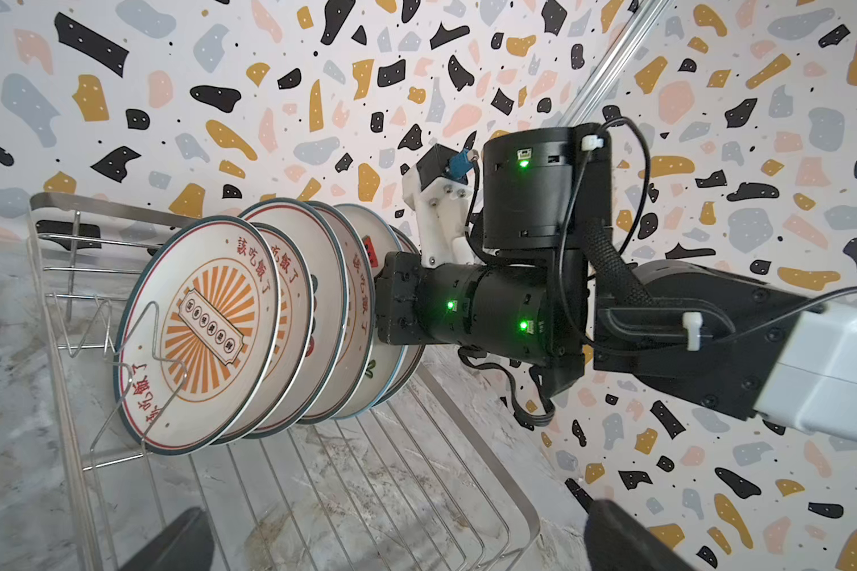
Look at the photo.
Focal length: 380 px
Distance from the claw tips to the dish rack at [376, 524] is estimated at 12.7 inches.
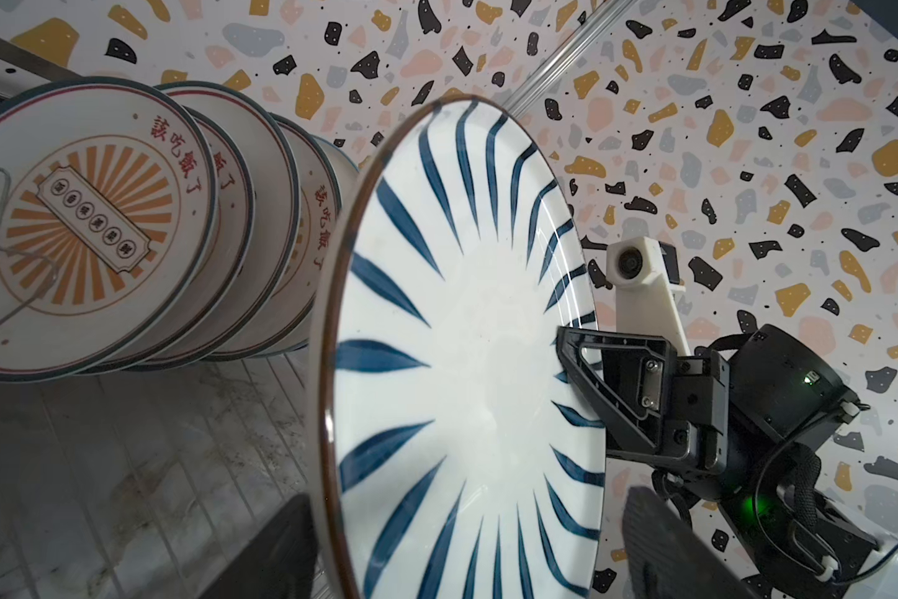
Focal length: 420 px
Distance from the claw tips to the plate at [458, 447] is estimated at 1.8 inches.
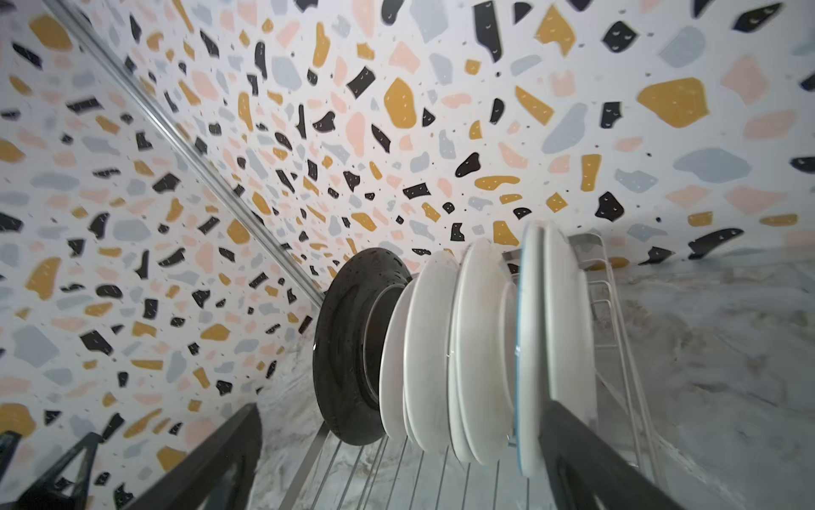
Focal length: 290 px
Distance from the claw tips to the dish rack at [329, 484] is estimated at 16.5 inches.
